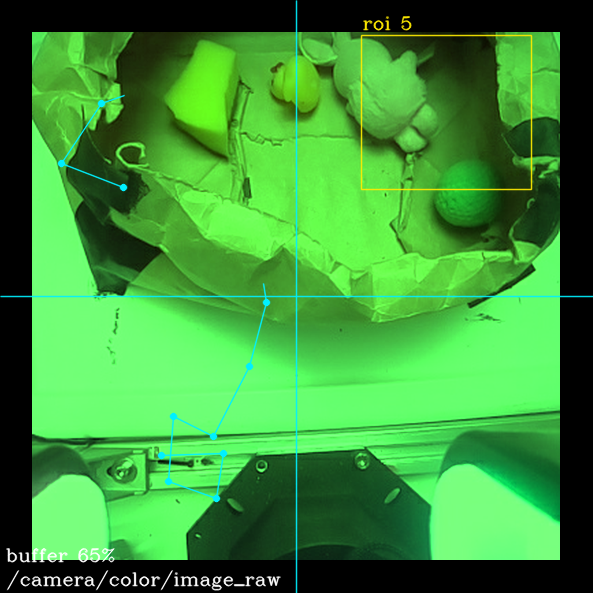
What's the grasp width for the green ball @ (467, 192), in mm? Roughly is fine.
40
